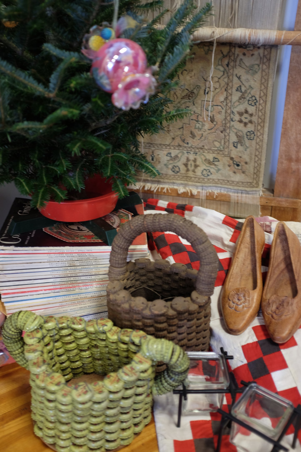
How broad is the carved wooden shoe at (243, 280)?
Around 7.7 cm, I'd say.
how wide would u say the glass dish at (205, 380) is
I'd estimate 7.3 cm.
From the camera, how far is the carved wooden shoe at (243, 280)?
107.1 cm from the camera.
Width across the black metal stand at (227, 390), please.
10.3 cm, roughly.
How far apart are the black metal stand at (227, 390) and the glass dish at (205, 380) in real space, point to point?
Straight line: 4.4 cm.
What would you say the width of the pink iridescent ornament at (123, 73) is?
Somewhere near 7.8 cm.
